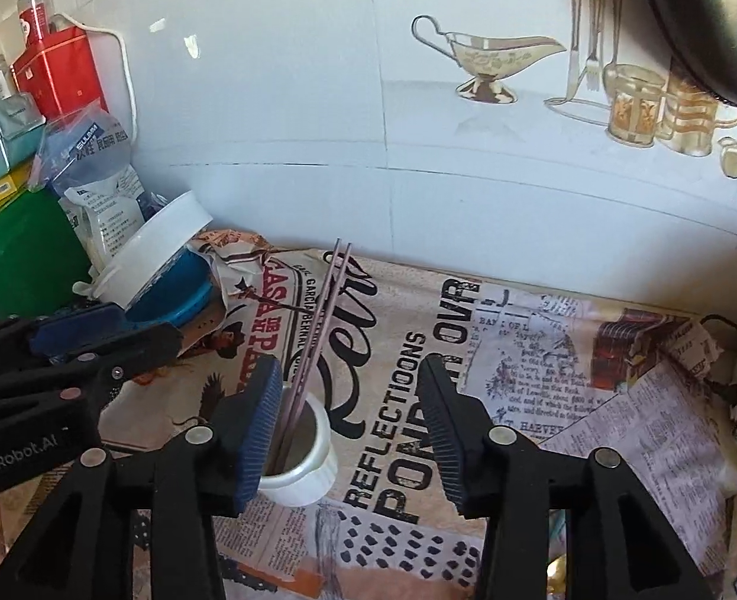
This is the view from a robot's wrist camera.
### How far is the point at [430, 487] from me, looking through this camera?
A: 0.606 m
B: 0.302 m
B

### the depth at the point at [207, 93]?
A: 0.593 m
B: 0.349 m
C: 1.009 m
B

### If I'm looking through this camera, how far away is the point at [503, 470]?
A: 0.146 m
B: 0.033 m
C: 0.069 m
C

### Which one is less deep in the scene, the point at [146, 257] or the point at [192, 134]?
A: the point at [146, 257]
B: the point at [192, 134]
A

